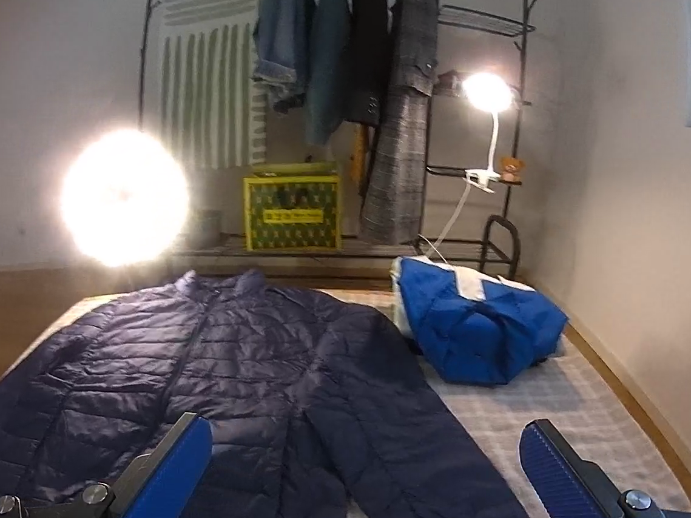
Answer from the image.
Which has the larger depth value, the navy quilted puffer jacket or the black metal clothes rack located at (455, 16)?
The black metal clothes rack.

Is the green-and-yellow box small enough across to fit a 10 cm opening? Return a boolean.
False

